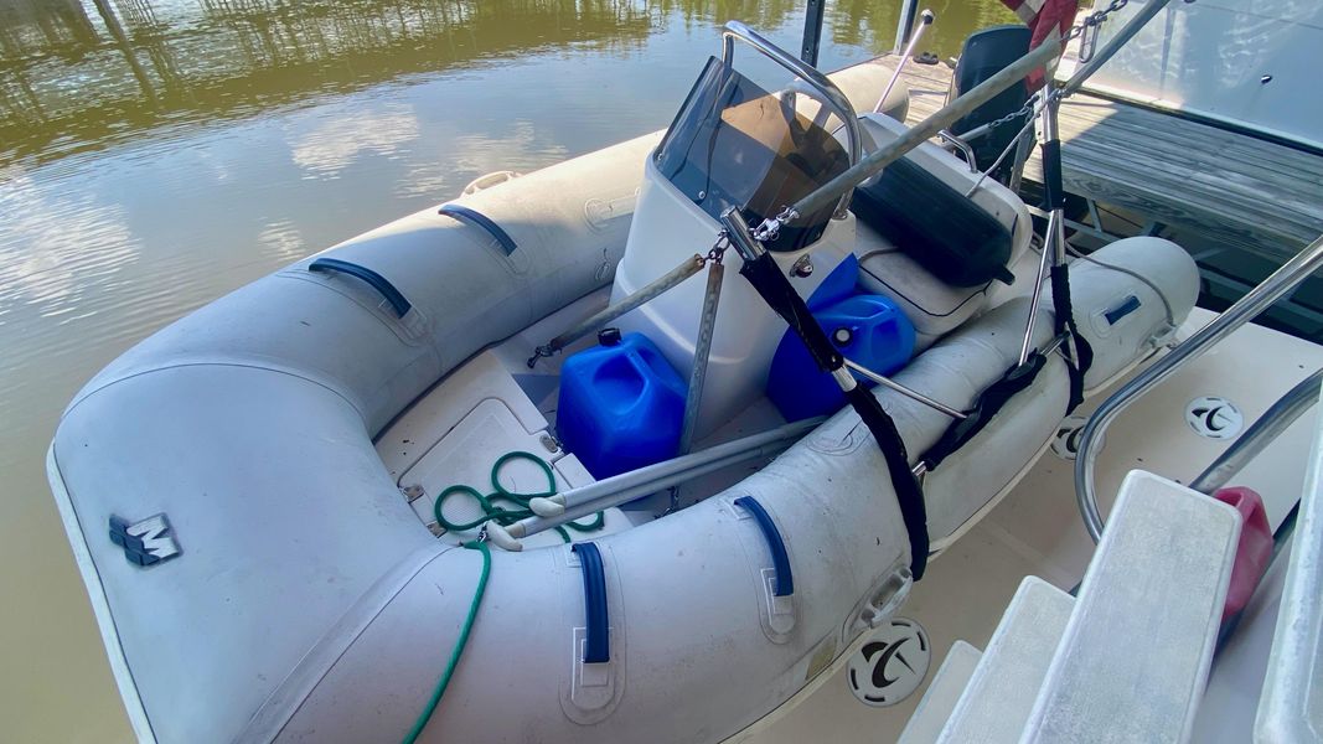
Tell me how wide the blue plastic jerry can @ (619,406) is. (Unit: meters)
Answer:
roughly 0.29 m
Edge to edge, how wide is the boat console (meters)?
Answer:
roughly 0.50 m
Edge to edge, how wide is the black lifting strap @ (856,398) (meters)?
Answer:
roughly 0.05 m
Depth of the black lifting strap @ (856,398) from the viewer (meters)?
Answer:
roughly 1.68 m
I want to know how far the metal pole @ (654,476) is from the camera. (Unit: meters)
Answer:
roughly 1.77 m
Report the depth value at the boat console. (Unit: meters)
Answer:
roughly 1.80 m
